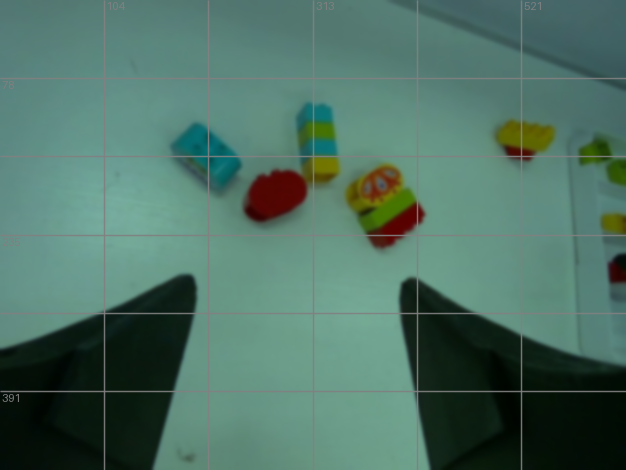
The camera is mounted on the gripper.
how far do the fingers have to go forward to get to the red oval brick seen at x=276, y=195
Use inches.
7.5in
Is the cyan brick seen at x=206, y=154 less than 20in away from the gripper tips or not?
yes
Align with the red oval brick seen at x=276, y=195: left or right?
left
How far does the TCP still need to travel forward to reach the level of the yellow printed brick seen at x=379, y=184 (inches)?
9.3in
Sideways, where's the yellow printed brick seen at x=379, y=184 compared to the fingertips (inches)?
right by 3.2in
